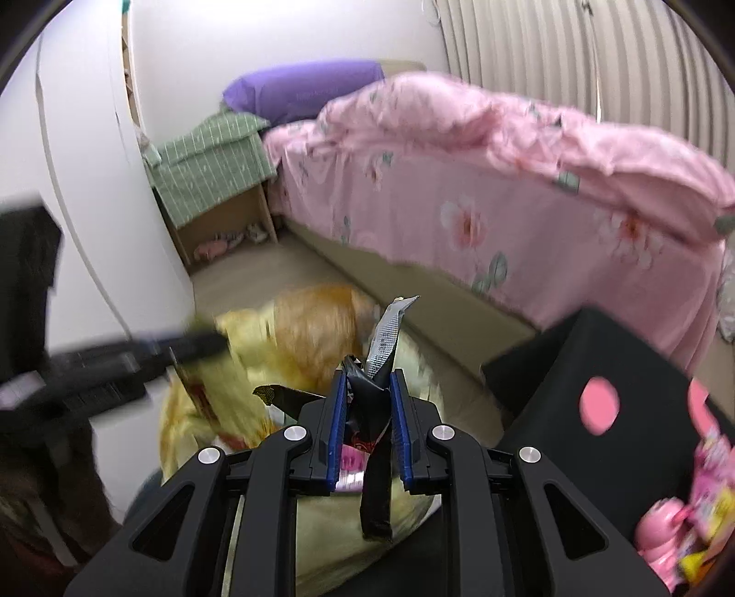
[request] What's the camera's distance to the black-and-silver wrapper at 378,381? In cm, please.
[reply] It's roughly 12.1cm from the lens.
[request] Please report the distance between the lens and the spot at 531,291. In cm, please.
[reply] 44.9cm or so.
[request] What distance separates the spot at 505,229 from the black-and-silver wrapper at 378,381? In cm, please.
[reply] About 43.3cm apart.
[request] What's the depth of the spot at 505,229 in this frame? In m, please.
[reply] About 0.442m from the camera.
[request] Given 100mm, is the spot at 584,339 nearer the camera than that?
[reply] no
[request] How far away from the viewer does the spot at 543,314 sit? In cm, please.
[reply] 44.4cm.
